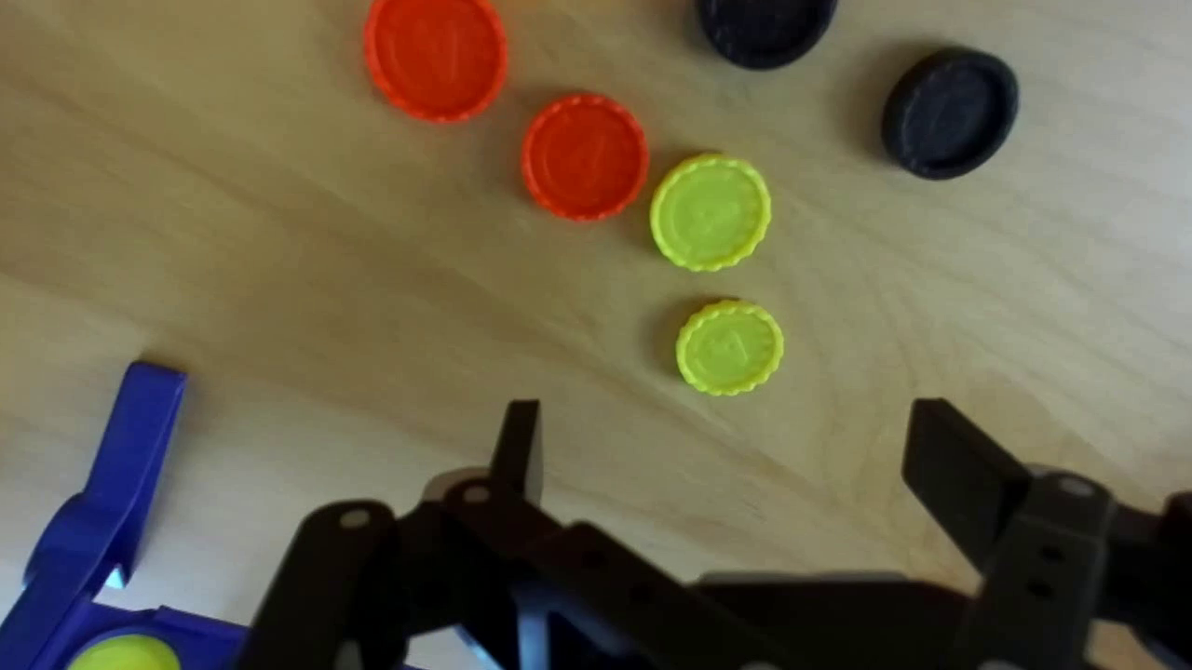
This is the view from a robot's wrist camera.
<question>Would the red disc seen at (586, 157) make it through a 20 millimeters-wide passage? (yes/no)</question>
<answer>no</answer>
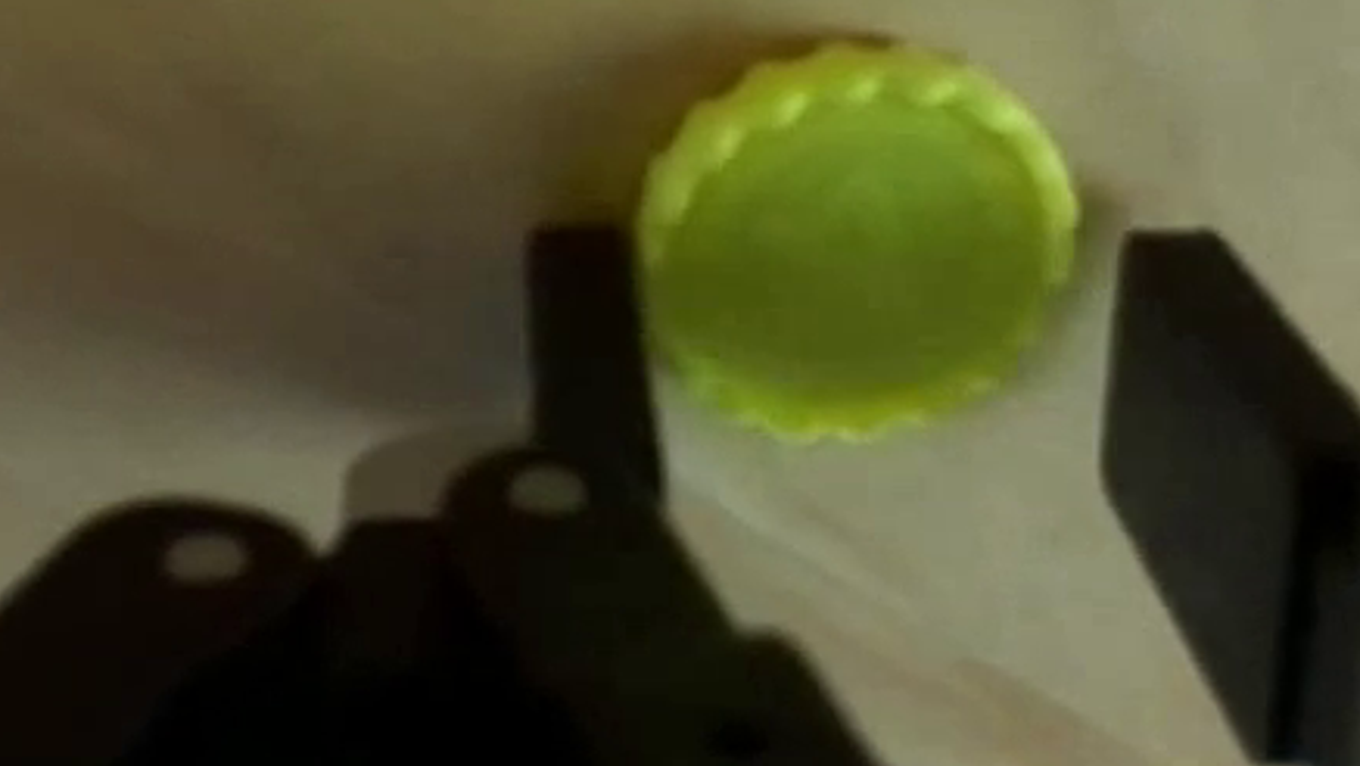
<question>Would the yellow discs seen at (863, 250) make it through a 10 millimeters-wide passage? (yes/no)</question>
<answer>no</answer>
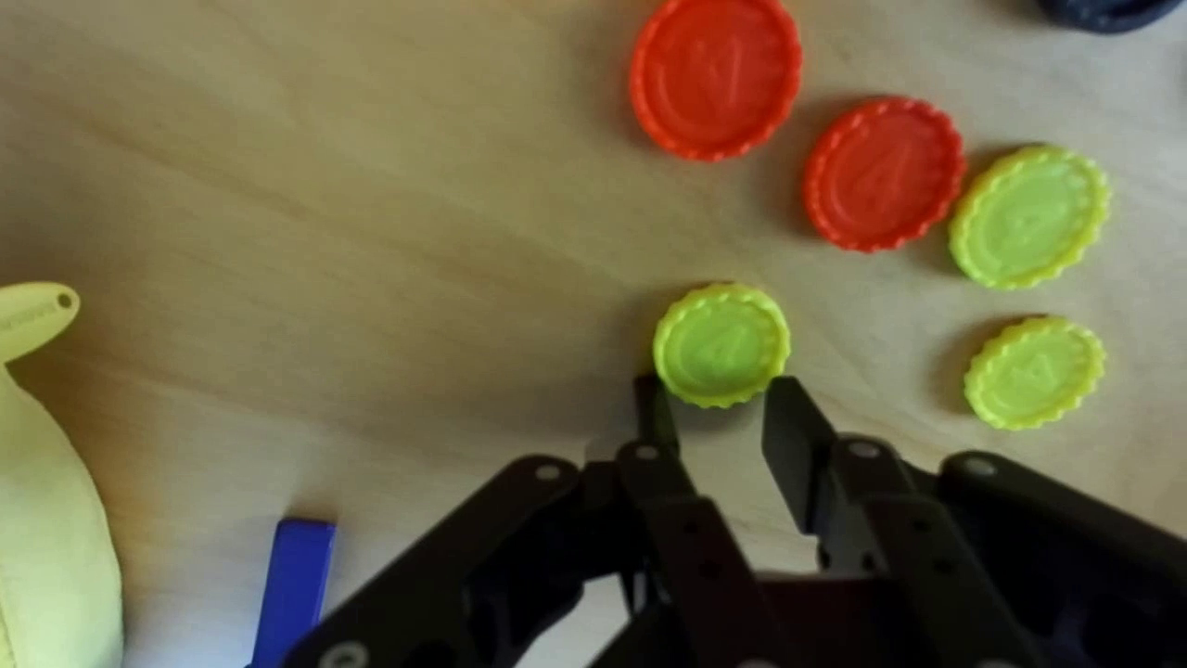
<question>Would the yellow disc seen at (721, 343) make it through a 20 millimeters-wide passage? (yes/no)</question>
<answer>no</answer>
